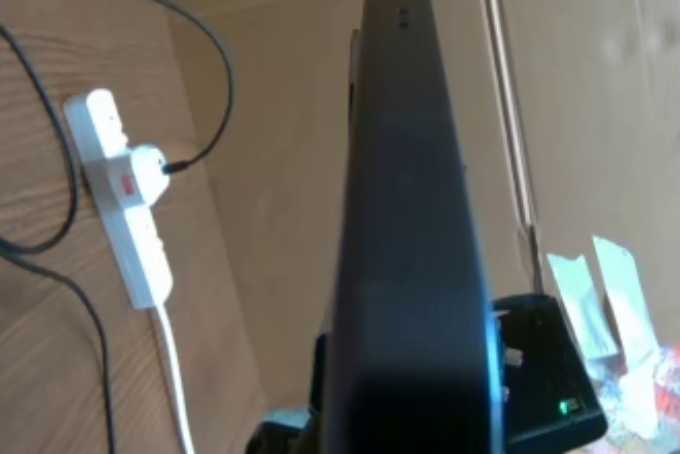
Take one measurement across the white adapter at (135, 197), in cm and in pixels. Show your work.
Real span ~ 20.2 cm
Endpoints: (97, 90), (169, 292)
Apparent span = sqrt((169 - 97)**2 + (292 - 90)**2) = 214 px
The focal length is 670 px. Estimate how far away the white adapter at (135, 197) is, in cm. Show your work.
Distance = focal length * real span / apparent span = 670 * 20.2 / 214 = 63.2 cm
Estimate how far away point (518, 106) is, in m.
0.928
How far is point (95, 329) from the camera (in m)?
0.554
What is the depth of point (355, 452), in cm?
5.5
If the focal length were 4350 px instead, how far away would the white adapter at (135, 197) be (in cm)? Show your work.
Distance = focal length * real span / apparent span = 4350 * 20.2 / 214 = 410.6 cm
